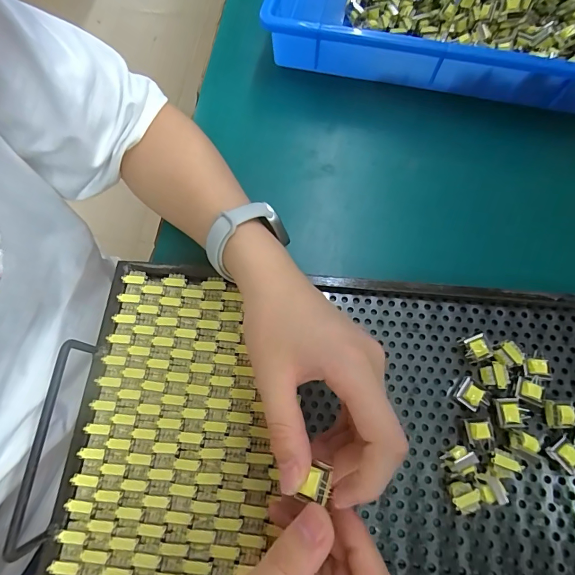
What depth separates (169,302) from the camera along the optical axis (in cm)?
31.2

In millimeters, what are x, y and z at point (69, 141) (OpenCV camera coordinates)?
(-155, -105, 256)

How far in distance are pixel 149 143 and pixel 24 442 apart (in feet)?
0.953

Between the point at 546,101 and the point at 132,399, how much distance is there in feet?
1.561

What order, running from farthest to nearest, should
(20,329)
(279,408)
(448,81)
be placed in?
1. (448,81)
2. (20,329)
3. (279,408)

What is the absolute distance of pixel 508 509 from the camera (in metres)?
0.286

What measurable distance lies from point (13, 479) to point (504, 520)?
0.408 m

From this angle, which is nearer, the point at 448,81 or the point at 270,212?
the point at 270,212

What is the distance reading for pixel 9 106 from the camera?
0.727 feet

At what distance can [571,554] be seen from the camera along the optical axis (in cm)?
27.9

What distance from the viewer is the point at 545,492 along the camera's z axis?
289 mm

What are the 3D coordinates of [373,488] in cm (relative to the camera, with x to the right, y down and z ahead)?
(3.9, 9.0, 18.1)

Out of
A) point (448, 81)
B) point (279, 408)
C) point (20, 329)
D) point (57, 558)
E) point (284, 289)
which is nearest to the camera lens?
point (279, 408)

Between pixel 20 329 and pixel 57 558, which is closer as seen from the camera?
pixel 57 558

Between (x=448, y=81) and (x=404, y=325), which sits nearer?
(x=404, y=325)

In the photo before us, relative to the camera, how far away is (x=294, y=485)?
0.194m

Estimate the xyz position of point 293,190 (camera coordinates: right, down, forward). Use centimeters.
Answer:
(0.6, -9.8, 36.5)

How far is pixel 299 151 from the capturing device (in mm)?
376

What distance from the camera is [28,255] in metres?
0.313

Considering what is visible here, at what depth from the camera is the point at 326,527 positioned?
0.613 feet

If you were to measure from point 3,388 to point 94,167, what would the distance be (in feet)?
0.700

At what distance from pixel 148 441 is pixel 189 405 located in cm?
3.7

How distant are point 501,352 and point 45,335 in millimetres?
409
